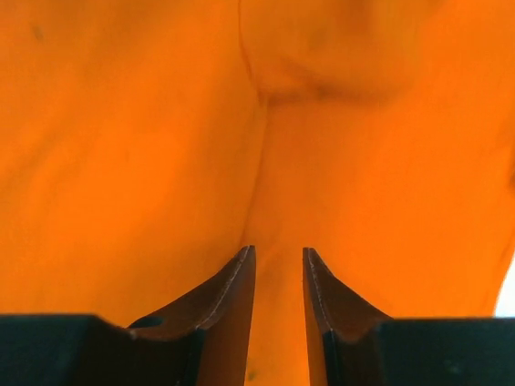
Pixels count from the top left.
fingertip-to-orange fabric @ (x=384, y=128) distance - 9 cm
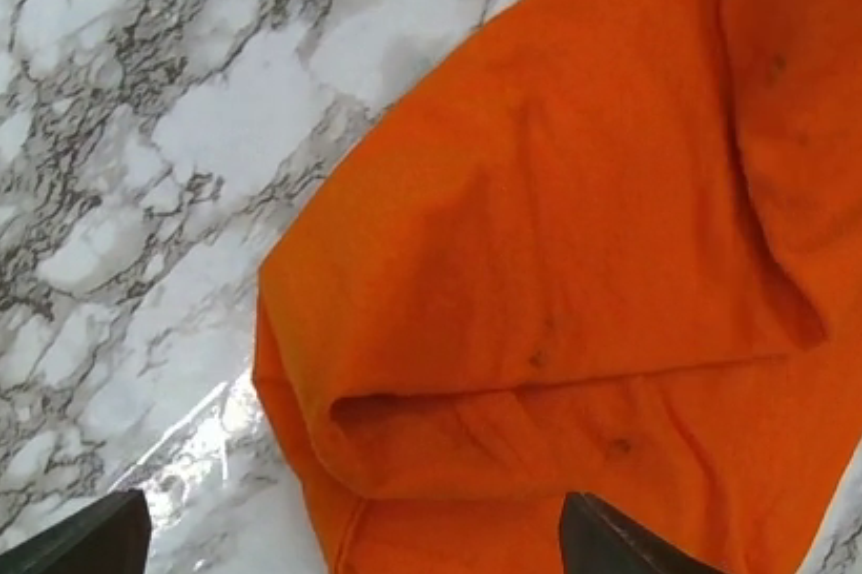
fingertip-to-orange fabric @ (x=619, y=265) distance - 17 cm
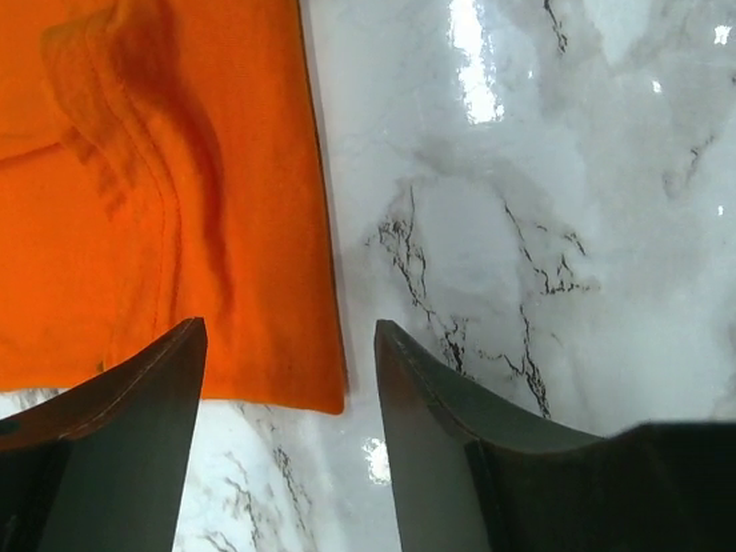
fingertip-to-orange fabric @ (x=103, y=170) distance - 11 cm
